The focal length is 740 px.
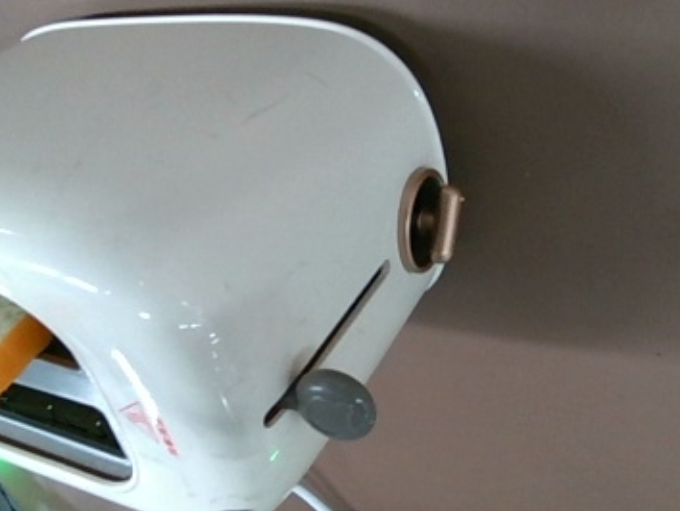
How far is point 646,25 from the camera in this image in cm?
24.6

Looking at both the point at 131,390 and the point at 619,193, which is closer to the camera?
the point at 131,390

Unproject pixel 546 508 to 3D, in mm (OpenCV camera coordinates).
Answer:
(117, 144, 414)

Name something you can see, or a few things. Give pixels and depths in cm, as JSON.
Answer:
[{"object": "grey button", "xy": [333, 404], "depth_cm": 20.2}, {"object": "toaster", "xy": [162, 246], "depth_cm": 19.2}]

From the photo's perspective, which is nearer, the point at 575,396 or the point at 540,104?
the point at 540,104

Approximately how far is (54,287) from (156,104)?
7.8 cm

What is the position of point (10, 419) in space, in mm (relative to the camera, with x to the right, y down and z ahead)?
(-126, 63, 279)

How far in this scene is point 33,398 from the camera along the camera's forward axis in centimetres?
27.8

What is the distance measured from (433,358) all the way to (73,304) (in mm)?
230

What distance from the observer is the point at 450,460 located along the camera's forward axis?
0.429 metres

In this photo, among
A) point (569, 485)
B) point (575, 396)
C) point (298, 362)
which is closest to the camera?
point (298, 362)

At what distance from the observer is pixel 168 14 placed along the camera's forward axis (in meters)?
0.337

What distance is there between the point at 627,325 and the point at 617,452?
83 mm

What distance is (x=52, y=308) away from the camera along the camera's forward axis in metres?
0.197

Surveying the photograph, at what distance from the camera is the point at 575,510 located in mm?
403

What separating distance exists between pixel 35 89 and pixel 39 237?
9.9cm

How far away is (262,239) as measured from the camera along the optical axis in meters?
0.208

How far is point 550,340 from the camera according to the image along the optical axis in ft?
1.122
